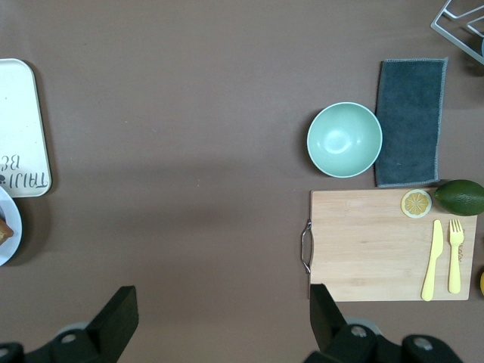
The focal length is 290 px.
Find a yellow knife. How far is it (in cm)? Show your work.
Position in the image: (437, 240)
Opposite edges: (427, 300), (440, 221)
Size in pixels = √((440 − 427)² + (300 − 221)²) = 80 px
Actual size ≈ 17.0 cm
Distance from the camera = focal length × actual size ÷ size in pixels = 290 × 17.0 ÷ 80 = 61.6 cm
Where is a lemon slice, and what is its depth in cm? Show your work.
Position in the image: (416, 204)
Opposite edges: (401, 203), (431, 203)
Size in pixels = 431 − 401 = 30 px
Actual size ≈ 5.9 cm
Distance from the camera = focal length × actual size ÷ size in pixels = 290 × 5.9 ÷ 30 = 57.0 cm
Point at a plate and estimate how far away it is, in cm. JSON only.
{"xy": [9, 211], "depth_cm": 57.4}
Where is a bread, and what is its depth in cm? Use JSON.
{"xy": [5, 231], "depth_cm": 58.3}
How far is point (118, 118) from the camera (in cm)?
56.8
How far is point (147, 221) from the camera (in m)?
0.602
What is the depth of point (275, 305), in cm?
62.6
